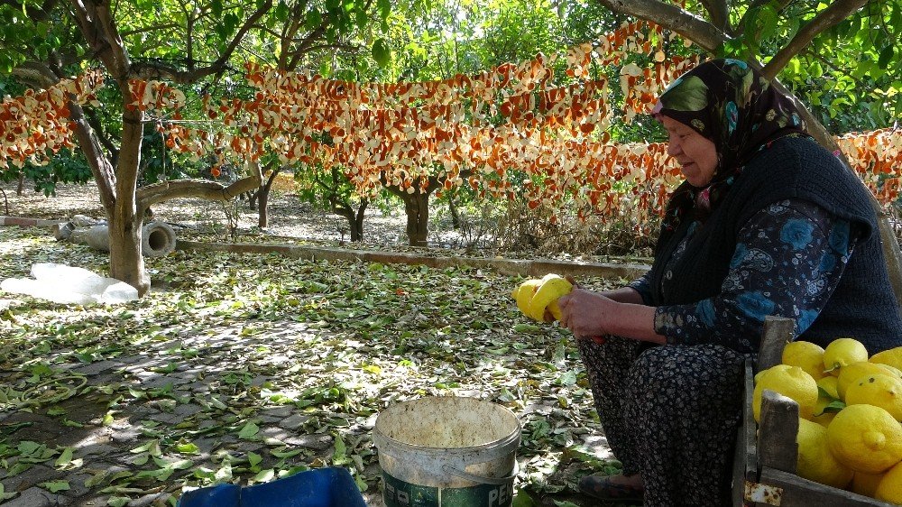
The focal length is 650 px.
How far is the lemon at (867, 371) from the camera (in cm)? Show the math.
Edge pixels: (839, 396), (901, 373)
True span ~ 13.0 cm
Apparent span = sqrt((901 - 839)**2 + (396 - 373)**2) = 66 px
Distance = focal length * true span / apparent span = 650 * 13.0 / 66 = 128.0 cm
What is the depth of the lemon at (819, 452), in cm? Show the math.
Edge pixels: (799, 418), (845, 488)
True span ~ 14.1 cm
Apparent span = sqrt((845 - 799)**2 + (488 - 418)**2) = 84 px
Distance = focal length * true span / apparent span = 650 * 14.1 / 84 = 109.1 cm
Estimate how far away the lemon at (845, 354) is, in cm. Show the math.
Edge pixels: (823, 363), (865, 347)
True span ~ 9.7 cm
Apparent span = sqrt((865 - 823)**2 + (363 - 347)**2) = 45 px
Distance = focal length * true span / apparent span = 650 * 9.7 / 45 = 140.1 cm
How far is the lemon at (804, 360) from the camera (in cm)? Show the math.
Edge pixels: (781, 361), (823, 361)
True span ~ 9.1 cm
Apparent span = 823 - 781 = 42 px
Distance = focal length * true span / apparent span = 650 * 9.1 / 42 = 140.8 cm
